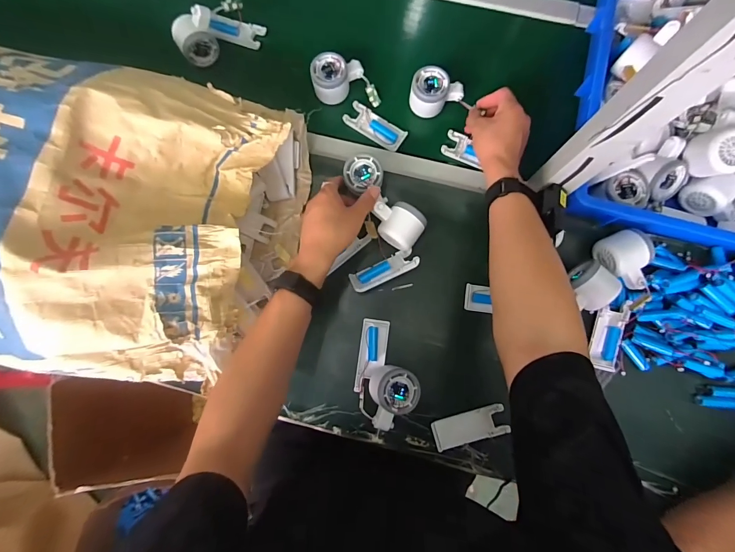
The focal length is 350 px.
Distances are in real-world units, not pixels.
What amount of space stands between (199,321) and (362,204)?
251 mm

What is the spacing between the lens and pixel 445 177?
571mm

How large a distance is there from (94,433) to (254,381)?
741 millimetres

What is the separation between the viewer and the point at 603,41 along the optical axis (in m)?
0.518

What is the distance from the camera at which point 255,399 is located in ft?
1.227

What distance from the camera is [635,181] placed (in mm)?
501

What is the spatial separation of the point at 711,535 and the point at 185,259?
761 millimetres

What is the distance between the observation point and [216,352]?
41.6 cm

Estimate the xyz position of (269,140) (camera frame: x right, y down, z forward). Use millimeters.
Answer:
(-125, -172, 445)

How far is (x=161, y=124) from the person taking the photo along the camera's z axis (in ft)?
1.309

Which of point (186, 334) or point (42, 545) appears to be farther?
point (42, 545)

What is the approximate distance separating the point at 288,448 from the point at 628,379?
23.26 inches

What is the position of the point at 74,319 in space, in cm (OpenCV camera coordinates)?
(-31.0, 4.6, 36.9)

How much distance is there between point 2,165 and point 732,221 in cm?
92.1

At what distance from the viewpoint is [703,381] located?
503 mm

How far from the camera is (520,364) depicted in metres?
0.346

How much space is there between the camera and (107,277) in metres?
0.374

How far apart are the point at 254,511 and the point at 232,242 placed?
1.667ft

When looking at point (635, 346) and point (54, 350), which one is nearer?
point (54, 350)

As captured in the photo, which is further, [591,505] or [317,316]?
[317,316]

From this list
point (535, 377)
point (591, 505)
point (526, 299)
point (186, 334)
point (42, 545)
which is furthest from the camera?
point (42, 545)

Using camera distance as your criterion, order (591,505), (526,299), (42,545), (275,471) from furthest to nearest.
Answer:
(42,545) → (275,471) → (526,299) → (591,505)

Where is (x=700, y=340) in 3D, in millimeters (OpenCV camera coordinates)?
(474, 92, 498)
